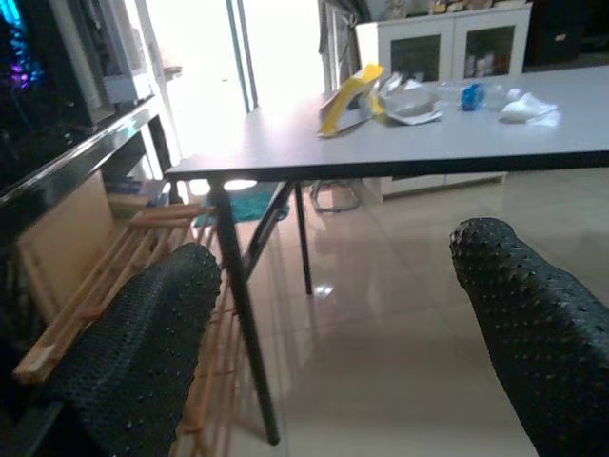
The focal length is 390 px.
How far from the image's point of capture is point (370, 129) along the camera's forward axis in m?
0.68

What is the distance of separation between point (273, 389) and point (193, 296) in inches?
40.20

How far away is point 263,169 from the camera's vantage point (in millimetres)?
578

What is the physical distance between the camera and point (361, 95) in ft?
2.38

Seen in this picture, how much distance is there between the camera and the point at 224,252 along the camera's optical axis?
0.69 metres

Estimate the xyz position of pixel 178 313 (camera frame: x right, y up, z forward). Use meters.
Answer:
(-0.026, -0.017, 0.078)

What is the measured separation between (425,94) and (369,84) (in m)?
0.12

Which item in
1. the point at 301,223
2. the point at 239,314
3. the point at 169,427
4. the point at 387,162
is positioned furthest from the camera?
the point at 301,223

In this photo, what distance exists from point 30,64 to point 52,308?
1.943 ft

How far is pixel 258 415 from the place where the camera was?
96.2 cm

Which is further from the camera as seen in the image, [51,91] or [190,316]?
[51,91]

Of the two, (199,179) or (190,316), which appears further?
(199,179)

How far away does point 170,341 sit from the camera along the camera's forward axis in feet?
0.24

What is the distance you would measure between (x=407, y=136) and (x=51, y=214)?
2.123ft

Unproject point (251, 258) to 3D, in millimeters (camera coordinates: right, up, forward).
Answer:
(-110, -60, 763)

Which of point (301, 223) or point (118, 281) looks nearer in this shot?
point (118, 281)

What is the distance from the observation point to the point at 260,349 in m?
0.80

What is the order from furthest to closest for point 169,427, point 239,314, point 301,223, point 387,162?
point 301,223, point 239,314, point 387,162, point 169,427

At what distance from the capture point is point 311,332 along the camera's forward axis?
3.821 ft

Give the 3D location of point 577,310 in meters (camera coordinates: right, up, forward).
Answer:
(0.046, -0.014, 0.066)

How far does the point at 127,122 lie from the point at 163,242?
1.254 feet

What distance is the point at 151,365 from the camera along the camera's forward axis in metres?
0.07

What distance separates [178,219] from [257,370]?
428mm
